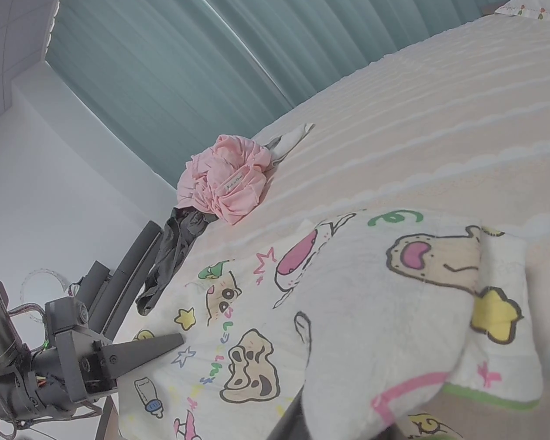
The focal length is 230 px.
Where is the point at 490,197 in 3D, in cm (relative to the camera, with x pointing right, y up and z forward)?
(14.7, 2.3, 11.4)

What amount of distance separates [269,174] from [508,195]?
1.548 ft

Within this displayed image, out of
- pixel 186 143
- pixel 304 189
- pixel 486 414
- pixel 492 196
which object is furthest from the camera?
pixel 186 143

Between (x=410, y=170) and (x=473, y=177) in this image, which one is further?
(x=410, y=170)

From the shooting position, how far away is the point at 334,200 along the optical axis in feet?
0.83

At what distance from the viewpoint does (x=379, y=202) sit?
0.640ft

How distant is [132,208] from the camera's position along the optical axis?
226.0 cm

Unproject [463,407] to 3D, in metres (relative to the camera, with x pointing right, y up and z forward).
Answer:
(0.078, -0.079, 0.053)

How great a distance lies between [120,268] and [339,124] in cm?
227.6

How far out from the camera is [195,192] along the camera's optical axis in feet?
1.71

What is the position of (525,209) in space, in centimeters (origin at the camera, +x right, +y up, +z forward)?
(15.4, 1.5, 8.9)

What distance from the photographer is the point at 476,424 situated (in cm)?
4.3

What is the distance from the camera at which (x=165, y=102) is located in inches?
70.88

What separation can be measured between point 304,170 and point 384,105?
19.3 centimetres

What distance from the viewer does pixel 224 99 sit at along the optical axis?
1639 mm

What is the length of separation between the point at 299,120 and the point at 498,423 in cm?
90.7

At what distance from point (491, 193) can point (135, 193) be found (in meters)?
2.68

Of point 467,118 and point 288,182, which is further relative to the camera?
point 288,182

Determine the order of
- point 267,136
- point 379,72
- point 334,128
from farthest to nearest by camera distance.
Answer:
point 267,136 → point 379,72 → point 334,128

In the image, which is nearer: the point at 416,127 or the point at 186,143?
the point at 416,127

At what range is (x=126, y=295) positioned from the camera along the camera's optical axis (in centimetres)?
187.8

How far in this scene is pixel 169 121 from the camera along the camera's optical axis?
1924 mm

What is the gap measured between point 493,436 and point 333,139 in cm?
43.8
